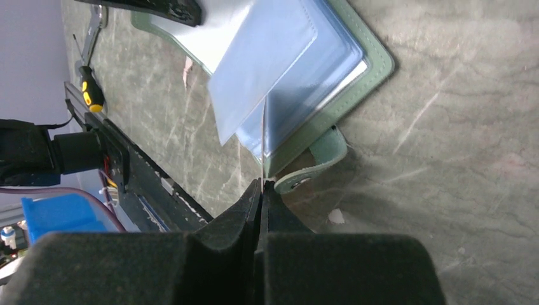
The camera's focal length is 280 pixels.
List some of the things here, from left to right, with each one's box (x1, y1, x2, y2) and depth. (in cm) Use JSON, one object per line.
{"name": "blue plastic bin", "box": [22, 194, 113, 244], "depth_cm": 58.5}
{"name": "yellow black screwdriver", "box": [73, 34, 105, 112], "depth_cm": 42.2}
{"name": "metal wrench", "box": [75, 4, 108, 82], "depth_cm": 36.6}
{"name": "green folder", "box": [132, 0, 395, 193], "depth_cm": 14.6}
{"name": "blue paper stack", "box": [208, 0, 363, 158], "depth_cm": 14.2}

